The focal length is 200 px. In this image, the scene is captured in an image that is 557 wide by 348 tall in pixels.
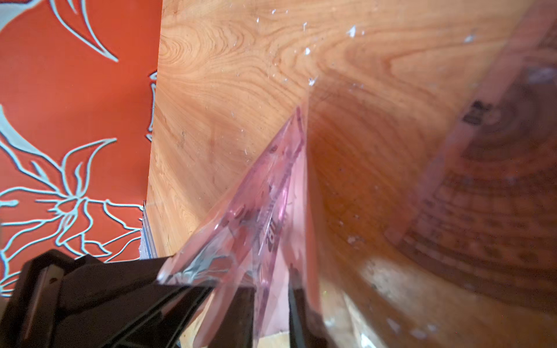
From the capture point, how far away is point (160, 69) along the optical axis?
15.50 inches

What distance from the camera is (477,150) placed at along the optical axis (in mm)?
61

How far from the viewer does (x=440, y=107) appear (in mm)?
68

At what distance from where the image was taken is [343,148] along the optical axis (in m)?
0.096

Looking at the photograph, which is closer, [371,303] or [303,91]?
[371,303]

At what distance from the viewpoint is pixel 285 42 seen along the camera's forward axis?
0.414 ft

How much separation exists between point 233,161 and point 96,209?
53.4cm

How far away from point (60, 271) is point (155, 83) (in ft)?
1.511

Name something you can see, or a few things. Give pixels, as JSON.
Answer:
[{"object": "ruler", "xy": [271, 186]}]

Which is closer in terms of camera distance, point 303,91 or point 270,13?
point 303,91

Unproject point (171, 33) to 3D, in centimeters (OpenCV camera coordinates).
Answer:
(-17.2, -21.7, 33.4)

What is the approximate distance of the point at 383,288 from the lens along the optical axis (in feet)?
0.269

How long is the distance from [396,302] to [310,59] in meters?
0.117

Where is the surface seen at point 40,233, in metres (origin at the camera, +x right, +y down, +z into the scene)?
(-0.535, 0.139, 0.449)

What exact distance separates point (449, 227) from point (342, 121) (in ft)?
0.186

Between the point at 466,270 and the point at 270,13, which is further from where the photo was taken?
the point at 270,13

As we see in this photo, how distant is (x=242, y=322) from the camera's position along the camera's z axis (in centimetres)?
6.5

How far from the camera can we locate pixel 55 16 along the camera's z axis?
34.3 centimetres
